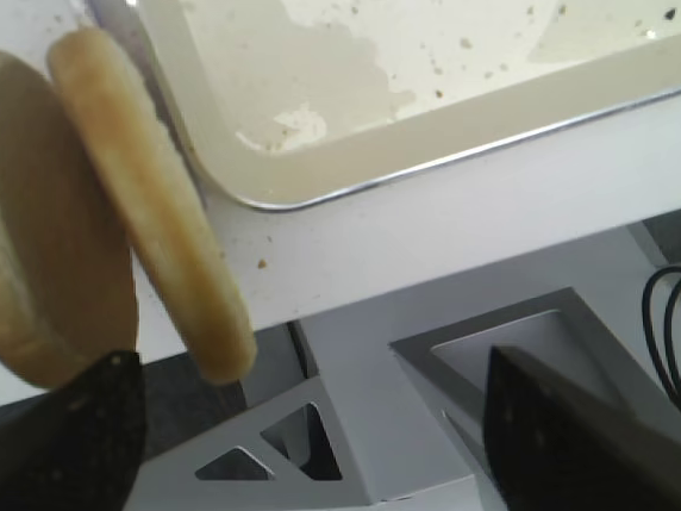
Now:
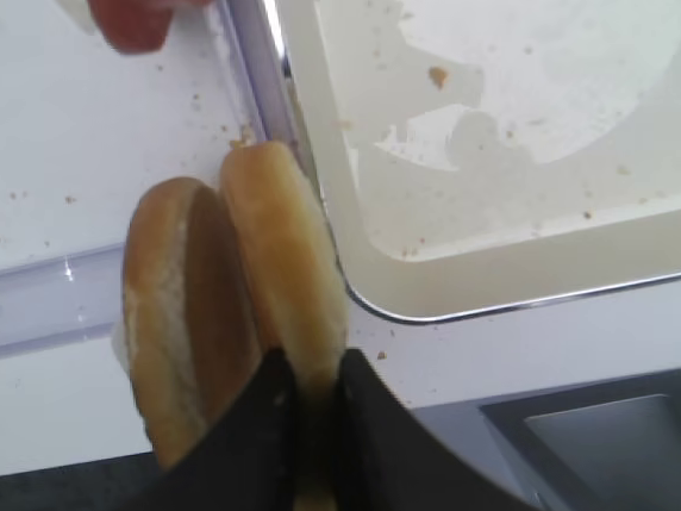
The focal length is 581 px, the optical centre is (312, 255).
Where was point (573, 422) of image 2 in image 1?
[476, 346]
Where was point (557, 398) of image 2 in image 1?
[461, 326]
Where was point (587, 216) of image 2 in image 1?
[439, 94]
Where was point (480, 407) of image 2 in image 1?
[391, 344]
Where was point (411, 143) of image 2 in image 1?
[256, 23]
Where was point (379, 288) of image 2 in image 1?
[241, 181]
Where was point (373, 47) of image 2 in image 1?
out of view
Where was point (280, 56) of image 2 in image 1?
out of view
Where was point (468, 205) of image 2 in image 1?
[324, 90]
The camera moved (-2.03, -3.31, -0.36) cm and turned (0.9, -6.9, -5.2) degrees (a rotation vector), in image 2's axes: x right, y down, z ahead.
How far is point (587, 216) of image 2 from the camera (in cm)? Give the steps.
Same point in image 1: (439, 94)
Lens distortion: small
Without the rotation = (439, 94) rotated by (-0.9, 6.9, 5.2) degrees = (528, 114)
Disparity in y = 114 - 216 = -102 px
Pixels from centre = 114 - 255 = -141 px
Depth = (focal length * move down - pixels from centre * move ahead) / disparity = (581 * (-3.31) - (-141) * (-0.36)) / (-102) = (-1923.11 - 50.76) / (-102) = -1973.87 / (-102) = 19.4 cm
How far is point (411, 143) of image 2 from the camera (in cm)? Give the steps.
Same point in image 1: (256, 23)
Lens distortion: small
Without the rotation = (256, 23) rotated by (-0.9, 6.9, 5.2) degrees = (347, 33)
Disparity in y = 33 - 143 = -110 px
Pixels from centre = 33 - 255 = -222 px
Depth = (focal length * move down - pixels from centre * move ahead) / disparity = (581 * (-3.31) - (-222) * (-0.36)) / (-110) = (-1923.11 - 79.92) / (-110) = -2003.03 / (-110) = 18.2 cm
